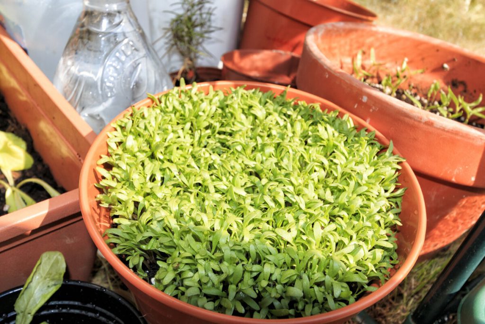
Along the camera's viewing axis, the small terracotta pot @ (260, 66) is 738 mm out.
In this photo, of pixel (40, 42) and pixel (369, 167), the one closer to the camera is pixel (369, 167).
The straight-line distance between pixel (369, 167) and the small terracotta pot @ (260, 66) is 331 mm.
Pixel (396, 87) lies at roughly 564 mm from the camera.
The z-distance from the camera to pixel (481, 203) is 489 mm.
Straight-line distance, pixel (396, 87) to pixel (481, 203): 142 mm.
